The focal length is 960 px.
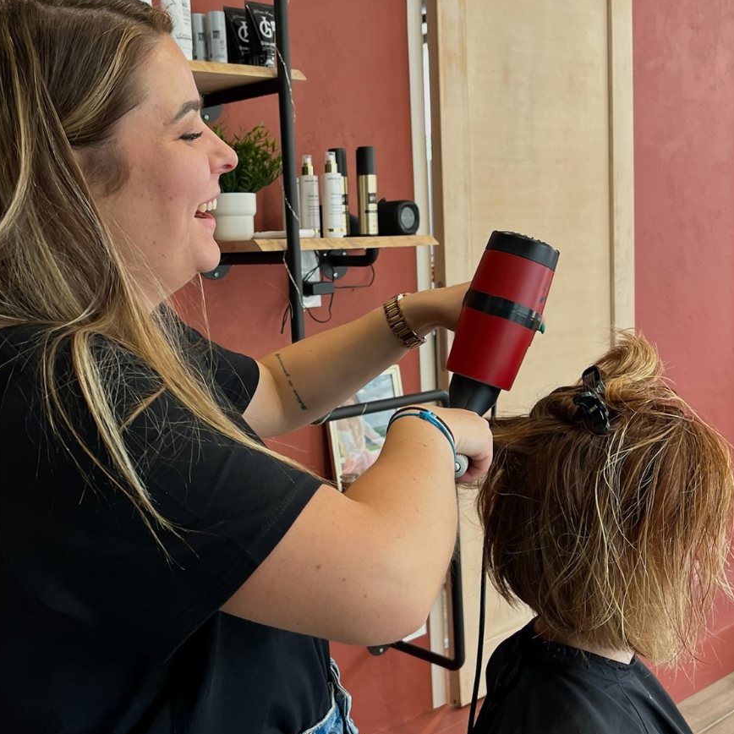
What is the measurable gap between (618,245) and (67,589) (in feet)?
9.30

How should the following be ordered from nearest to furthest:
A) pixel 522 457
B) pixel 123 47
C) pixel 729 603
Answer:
pixel 123 47 < pixel 522 457 < pixel 729 603

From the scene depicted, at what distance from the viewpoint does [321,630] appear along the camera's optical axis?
0.83m

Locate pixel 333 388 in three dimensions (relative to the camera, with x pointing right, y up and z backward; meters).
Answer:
(-0.05, -0.04, -1.57)

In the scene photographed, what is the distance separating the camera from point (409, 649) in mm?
2546

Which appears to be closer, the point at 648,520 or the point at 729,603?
the point at 648,520

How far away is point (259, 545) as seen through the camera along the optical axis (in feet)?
2.60

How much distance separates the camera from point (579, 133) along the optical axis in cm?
321

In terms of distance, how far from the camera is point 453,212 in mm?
2811

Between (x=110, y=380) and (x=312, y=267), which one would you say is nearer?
(x=110, y=380)

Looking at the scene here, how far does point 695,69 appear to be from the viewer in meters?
3.79

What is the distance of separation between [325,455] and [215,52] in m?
1.15

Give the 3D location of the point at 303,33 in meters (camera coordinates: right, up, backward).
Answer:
(-0.17, 0.90, -2.60)

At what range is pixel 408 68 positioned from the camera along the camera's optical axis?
2828mm

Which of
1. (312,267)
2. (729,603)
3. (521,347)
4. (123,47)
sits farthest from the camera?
(729,603)

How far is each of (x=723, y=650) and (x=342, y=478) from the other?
168 cm

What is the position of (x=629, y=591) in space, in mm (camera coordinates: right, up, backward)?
(371, -317, -1349)

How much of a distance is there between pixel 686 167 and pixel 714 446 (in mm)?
2752

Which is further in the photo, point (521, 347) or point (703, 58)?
point (703, 58)

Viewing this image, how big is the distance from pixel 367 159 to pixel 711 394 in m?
2.27

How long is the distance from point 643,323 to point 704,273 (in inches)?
18.1

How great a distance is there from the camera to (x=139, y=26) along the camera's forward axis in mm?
1026

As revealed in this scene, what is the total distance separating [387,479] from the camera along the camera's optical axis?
2.95 feet
